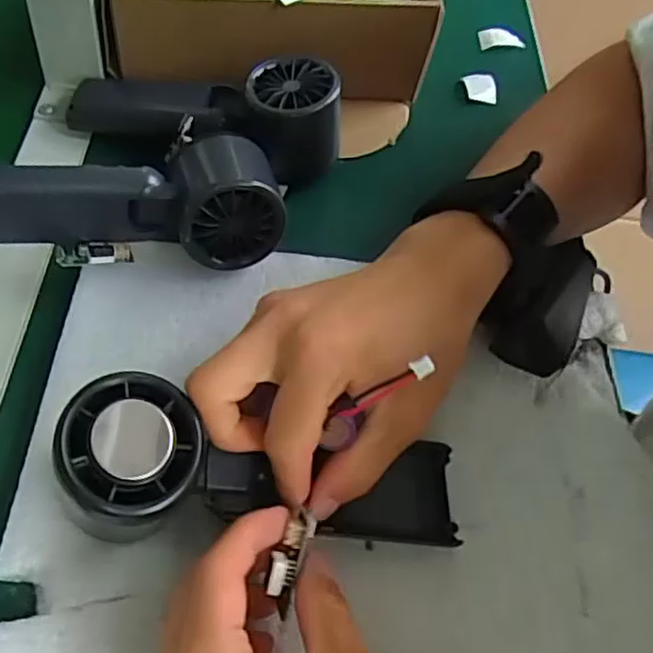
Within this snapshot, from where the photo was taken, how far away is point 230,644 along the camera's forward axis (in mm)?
204

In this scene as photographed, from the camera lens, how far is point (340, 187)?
0.408 meters

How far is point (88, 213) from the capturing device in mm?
315

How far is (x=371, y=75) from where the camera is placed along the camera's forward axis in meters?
0.422

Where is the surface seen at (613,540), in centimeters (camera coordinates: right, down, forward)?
(11.7, 8.8, 31.2)

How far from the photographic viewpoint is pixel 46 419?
0.958 ft

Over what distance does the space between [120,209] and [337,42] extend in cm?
17.7

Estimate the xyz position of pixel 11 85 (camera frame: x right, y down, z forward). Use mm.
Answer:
(-317, -243, 608)

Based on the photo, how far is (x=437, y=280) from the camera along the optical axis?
0.931ft

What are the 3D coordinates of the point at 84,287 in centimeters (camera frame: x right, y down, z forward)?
(-12.4, -2.0, 32.1)

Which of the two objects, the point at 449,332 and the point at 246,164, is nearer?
the point at 449,332

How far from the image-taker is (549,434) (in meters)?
0.334

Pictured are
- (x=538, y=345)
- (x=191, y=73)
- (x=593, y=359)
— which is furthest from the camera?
(x=191, y=73)

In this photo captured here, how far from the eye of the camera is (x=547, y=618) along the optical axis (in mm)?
289

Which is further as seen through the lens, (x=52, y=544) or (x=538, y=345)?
(x=538, y=345)

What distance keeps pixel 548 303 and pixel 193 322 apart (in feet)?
0.552

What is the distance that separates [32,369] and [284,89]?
20.1 centimetres

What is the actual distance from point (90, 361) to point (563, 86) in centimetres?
30.2

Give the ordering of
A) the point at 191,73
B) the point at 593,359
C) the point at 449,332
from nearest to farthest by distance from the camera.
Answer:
the point at 449,332 → the point at 593,359 → the point at 191,73

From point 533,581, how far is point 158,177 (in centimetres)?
24.4

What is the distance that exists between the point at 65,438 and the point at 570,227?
0.284m

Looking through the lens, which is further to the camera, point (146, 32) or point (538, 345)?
point (146, 32)

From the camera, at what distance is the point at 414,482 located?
0.294 meters
